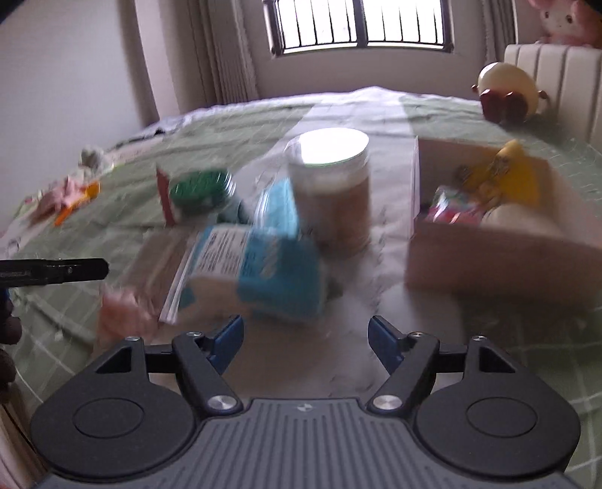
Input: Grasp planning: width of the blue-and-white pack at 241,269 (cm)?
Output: Something like 6.2 cm.
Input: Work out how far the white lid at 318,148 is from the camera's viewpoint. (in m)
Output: 0.224 m from the camera.
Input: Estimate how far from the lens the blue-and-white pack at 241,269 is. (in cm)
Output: Close to 18.5 cm.
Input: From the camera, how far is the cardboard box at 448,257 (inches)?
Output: Maybe 7.3 in.
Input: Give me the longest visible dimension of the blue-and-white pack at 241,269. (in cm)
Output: It's 9.9 cm long.
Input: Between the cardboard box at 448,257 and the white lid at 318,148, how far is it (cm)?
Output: I'd say 13.5 cm.
